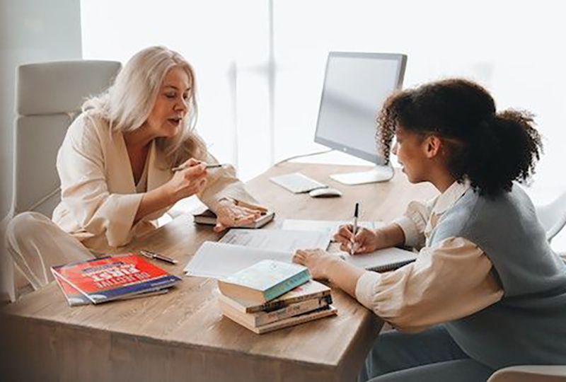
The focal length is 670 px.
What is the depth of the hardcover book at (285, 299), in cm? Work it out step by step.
Edges: (220, 300), (331, 293)
True size across the view ~ 20.8 cm
Size in pixels = sqrt((331 - 220)**2 + (300 - 293)**2) = 111 px
Distance from the camera = focal length * true size / size in pixels = 670 * 20.8 / 111 = 125.5 cm
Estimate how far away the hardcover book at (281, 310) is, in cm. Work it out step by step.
Edges: (219, 303), (330, 303)
True size across the view ~ 20.8 cm
Size in pixels = 330 - 219 = 111 px
Distance from the camera = focal length * true size / size in pixels = 670 * 20.8 / 111 = 125.5 cm
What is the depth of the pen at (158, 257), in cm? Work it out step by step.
Edges: (139, 251), (178, 262)
True size across the view ~ 9.9 cm
Size in pixels = sqrt((178 - 139)**2 + (262 - 251)**2) = 41 px
Distance from the camera = focal length * true size / size in pixels = 670 * 9.9 / 41 = 161.8 cm
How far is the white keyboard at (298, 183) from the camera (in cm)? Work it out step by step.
Edges: (270, 179), (327, 187)
True size across the view ~ 21.4 cm
Size in pixels = sqrt((327 - 270)**2 + (187 - 179)**2) = 58 px
Distance from the camera = focal length * true size / size in pixels = 670 * 21.4 / 58 = 247.2 cm
